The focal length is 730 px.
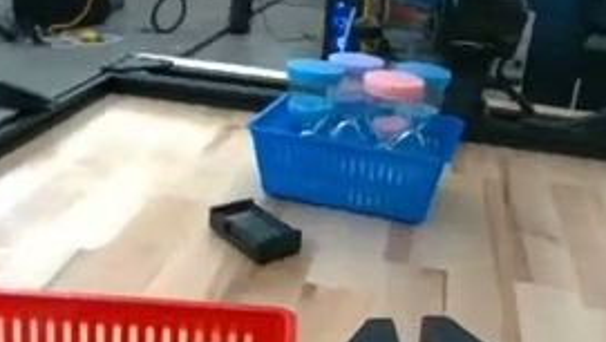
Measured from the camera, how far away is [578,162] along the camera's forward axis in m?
0.689

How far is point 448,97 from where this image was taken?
27.88 inches

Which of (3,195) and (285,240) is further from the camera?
(3,195)

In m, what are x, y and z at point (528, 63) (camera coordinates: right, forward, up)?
(0.324, 1.029, 0.153)

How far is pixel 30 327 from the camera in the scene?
0.310m

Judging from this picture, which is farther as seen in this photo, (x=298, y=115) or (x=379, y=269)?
(x=298, y=115)

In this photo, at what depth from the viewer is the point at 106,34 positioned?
4375 millimetres

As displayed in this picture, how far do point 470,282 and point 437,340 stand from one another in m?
0.380

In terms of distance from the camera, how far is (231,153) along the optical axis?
0.643m

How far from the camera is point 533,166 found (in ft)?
2.204

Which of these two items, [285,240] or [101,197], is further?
[101,197]

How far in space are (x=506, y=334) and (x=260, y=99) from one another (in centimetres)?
42.5

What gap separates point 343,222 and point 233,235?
88mm

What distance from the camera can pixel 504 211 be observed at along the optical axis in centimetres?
56.7

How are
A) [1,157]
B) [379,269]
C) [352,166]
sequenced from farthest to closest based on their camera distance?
[1,157] > [352,166] > [379,269]

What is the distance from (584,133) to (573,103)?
328mm

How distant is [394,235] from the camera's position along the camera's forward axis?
51.4cm

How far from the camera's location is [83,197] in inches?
21.12

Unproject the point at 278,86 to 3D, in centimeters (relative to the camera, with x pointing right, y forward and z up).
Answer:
(-2.5, 79.9, 9.1)

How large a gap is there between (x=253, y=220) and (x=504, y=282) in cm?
17.1

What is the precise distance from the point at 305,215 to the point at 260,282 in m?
0.104

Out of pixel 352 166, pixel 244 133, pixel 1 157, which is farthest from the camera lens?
pixel 244 133

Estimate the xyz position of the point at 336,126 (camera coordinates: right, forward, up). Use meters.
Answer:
(0.026, 0.543, 0.033)
